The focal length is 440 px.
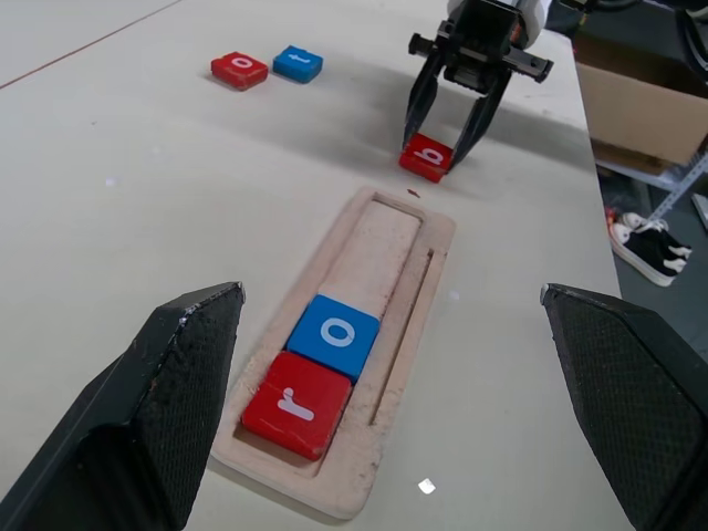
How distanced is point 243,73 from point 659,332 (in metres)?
0.301

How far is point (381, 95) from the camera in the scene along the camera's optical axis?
1.132 feet

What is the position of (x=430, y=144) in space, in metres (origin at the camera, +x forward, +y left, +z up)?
(0.292, -0.052, 0.083)

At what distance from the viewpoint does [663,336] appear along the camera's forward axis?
0.229 feet

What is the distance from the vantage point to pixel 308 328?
17.6 centimetres

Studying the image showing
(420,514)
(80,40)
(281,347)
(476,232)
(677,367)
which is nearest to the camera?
(677,367)

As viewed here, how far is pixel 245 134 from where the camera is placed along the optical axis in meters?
0.271

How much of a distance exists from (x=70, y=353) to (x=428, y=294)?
14.9cm

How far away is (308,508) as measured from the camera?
5.54 inches

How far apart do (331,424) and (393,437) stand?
2.7cm

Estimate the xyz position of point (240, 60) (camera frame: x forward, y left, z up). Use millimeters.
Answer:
(312, 81, 150)

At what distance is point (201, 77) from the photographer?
304 millimetres

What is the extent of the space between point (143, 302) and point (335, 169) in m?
0.137

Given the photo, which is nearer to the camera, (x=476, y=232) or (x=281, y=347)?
(x=281, y=347)

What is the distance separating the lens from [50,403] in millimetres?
143

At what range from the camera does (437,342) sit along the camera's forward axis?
0.196 metres

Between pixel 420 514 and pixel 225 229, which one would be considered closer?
pixel 420 514

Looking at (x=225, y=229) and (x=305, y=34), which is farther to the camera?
(x=305, y=34)

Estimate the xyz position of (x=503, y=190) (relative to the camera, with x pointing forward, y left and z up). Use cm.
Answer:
(29.2, -10.0, 5.2)

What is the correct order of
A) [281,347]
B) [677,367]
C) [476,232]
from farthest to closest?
1. [476,232]
2. [281,347]
3. [677,367]

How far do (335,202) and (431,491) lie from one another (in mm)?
151

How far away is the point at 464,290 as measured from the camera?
0.723ft

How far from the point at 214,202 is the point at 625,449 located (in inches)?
7.94
